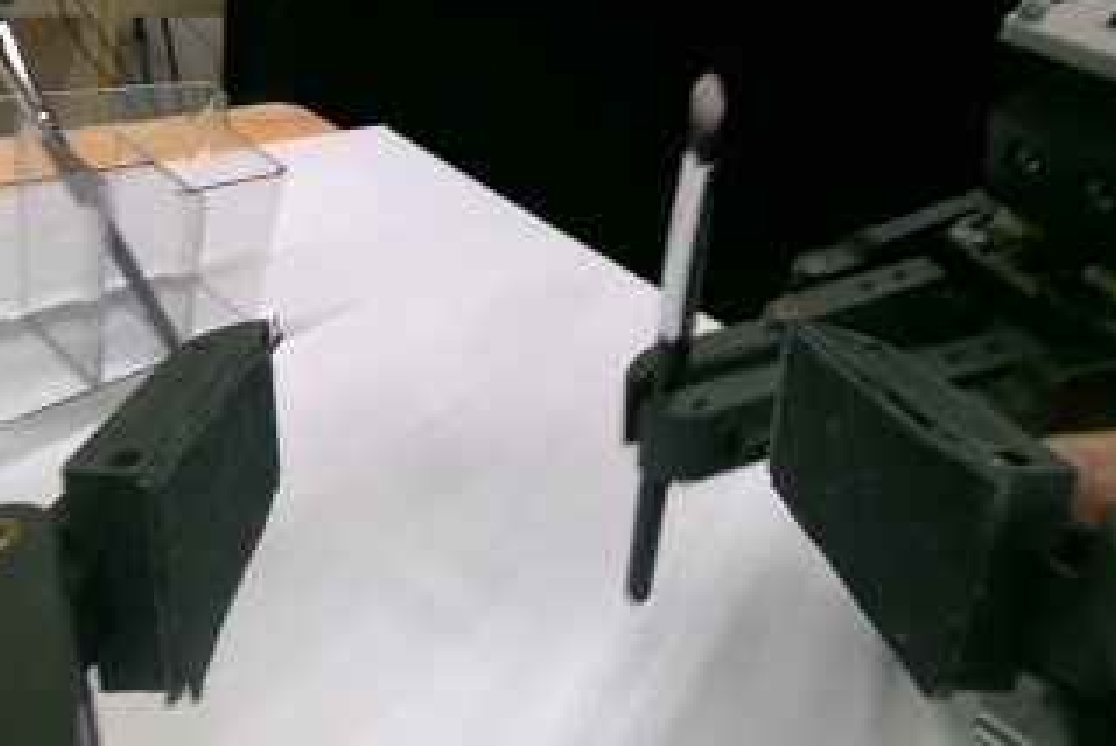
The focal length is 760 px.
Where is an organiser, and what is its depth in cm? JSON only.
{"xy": [33, 211], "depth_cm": 24.0}
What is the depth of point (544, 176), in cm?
111.7
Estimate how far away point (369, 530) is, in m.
0.289
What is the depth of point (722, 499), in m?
0.359
